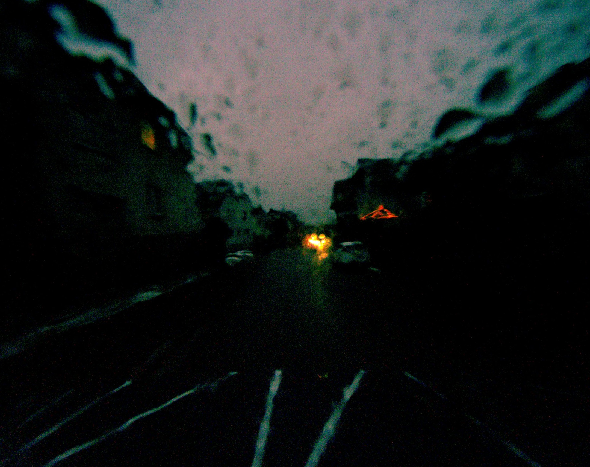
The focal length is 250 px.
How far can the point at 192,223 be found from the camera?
16.6 metres

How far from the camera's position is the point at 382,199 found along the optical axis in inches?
1192

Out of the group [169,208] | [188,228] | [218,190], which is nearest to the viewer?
[169,208]

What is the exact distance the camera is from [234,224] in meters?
35.2

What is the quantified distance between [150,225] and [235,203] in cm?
2543

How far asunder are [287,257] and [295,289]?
18338 millimetres

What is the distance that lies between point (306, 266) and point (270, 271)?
3.84 meters

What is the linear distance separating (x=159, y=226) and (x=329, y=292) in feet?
28.4

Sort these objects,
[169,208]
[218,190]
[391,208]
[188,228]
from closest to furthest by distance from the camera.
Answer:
[169,208], [188,228], [391,208], [218,190]

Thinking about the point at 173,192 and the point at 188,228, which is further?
the point at 188,228

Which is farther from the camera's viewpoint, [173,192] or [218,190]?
[218,190]

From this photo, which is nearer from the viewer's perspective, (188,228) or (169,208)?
(169,208)

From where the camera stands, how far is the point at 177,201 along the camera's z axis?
14.2 metres

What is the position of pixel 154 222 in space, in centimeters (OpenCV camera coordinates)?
(-651, -52, 1116)

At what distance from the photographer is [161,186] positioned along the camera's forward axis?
12.2m

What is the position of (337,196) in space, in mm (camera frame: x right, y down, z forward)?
(8048, -7150, 48852)

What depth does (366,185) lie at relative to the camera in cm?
3468

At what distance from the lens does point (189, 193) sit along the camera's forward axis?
16.5 metres

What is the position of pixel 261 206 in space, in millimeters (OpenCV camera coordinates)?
(-8413, -6775, 63173)

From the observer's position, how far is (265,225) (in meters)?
57.1

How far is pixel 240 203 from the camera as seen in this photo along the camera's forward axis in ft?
121

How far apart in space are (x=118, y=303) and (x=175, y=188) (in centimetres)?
920

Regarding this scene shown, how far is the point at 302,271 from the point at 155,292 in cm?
835
